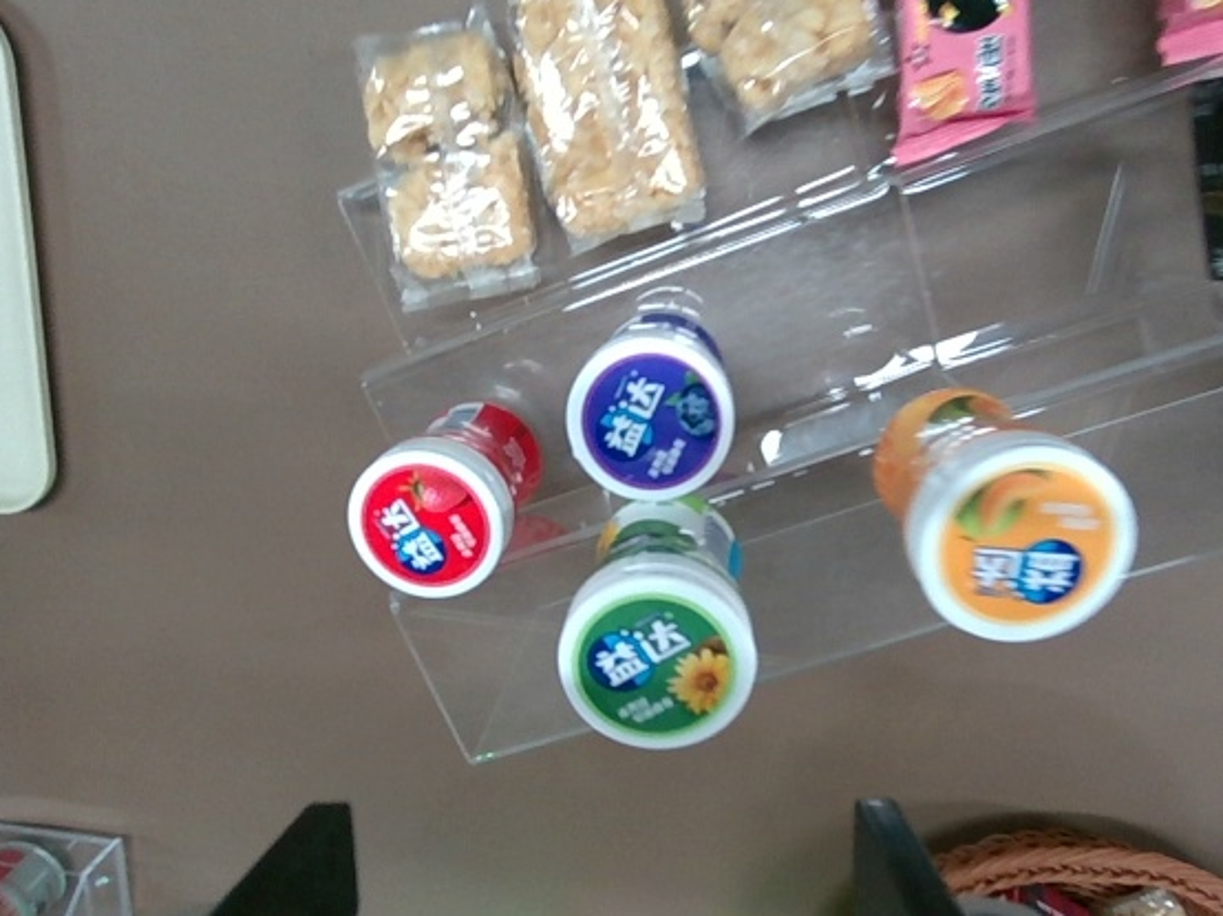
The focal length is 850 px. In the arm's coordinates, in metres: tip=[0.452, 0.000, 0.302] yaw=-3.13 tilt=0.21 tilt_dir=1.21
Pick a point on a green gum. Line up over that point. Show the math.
Green gum: pixel (658, 641)
Where the gripper would land: (652, 619)
Gap right in the image ≈ 0.002 m
Gap up in the image ≈ -0.006 m
Image right, in the arm's axes = (cos(yaw), sin(yaw)) = (cos(-3.13), sin(-3.13)) = (-1.000, -0.012)
Image up, in the arm's axes = (-sin(yaw), cos(yaw)) = (0.012, -1.000)
Move = gap right × image right + gap up × image up = 0.002 × (-1.000, -0.012) + (-0.006) × (0.012, -1.000) = (-0.002, 0.006) m
New position = tip + move = (0.452, 0.000) + (-0.002, 0.006) = (0.450, 0.006) m
Distance to move = √((-0.002)² + 0.006²) = 0.006 m
Lined up before the move (within 0.02 m)? 0.006 < 0.02, so yes
